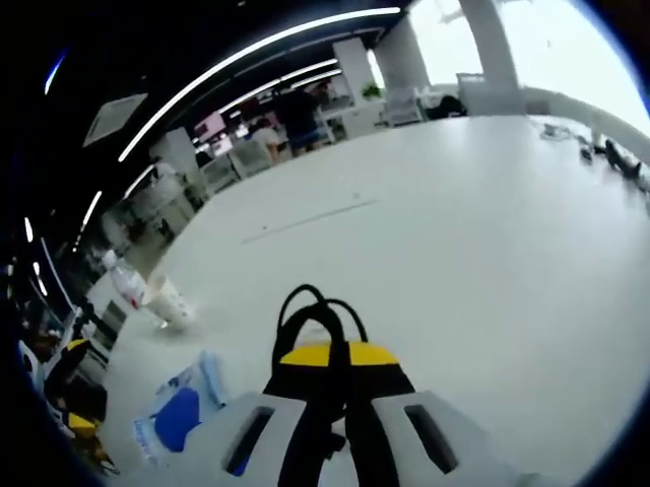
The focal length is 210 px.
### Pixel x=252, y=163 — depth? Use a full sentence.
The depth at pixel x=252, y=163 is 2.37 metres.

### Which one is closer to the lens, pixel x=394, y=187 or pixel x=181, y=192, in this image? Use a full sentence.
Looking at pixel x=394, y=187 and pixel x=181, y=192, the camera sits closer to pixel x=394, y=187.

### How far apart are pixel x=461, y=141 and pixel x=402, y=112 in real space, point to point? Use a full sentence.
Measured point to point, pixel x=461, y=141 and pixel x=402, y=112 are 2.61 metres apart.

### Which is the closer of the two, pixel x=461, y=141 or pixel x=402, y=112? Use a full sentence.
Between pixel x=461, y=141 and pixel x=402, y=112, the lens is nearest to pixel x=461, y=141.

### Checking: how far is pixel x=377, y=87 from my camera right now? Use a full sentence.
The estimated depth of pixel x=377, y=87 from the camera is 2.58 metres.

